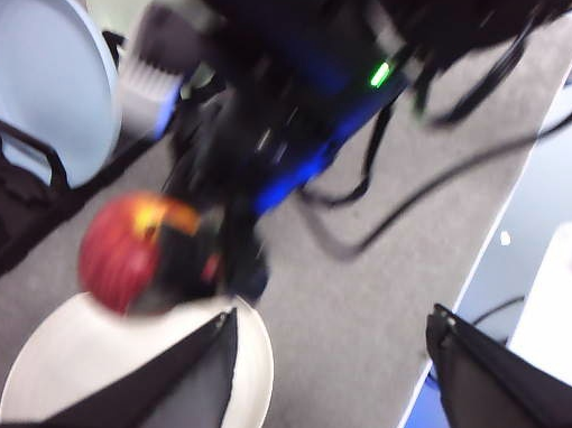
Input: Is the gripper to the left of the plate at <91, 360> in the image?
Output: No.
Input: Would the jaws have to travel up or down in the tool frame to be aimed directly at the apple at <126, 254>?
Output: down
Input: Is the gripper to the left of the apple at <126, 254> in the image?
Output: No.
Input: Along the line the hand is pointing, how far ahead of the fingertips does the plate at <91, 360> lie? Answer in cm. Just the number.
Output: 23.8
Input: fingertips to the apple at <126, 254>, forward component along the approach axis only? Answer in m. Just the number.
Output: 0.098
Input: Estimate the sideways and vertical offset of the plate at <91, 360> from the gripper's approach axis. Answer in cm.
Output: left 19.9, then down 18.3
